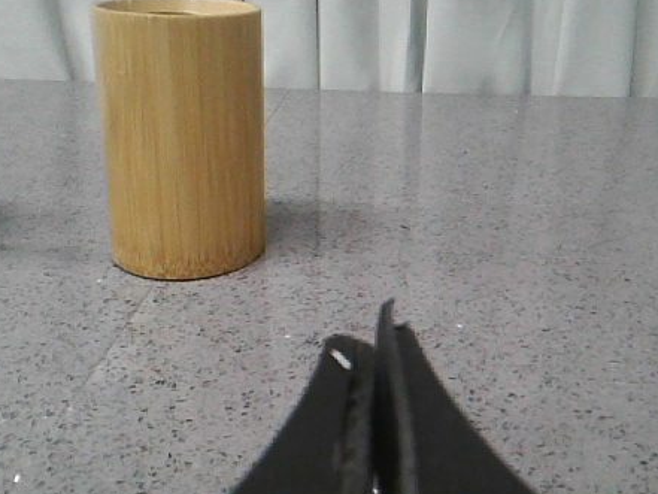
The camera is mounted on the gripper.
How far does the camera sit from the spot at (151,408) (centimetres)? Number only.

28.3

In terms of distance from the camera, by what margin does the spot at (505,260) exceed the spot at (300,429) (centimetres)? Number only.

31.0

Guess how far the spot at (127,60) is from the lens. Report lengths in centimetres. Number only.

33.0

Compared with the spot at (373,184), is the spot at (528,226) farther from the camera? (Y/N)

N.

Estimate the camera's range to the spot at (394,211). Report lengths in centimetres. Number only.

46.0

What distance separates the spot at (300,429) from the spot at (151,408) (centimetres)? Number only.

21.0

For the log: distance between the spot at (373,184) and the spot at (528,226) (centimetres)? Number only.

11.6

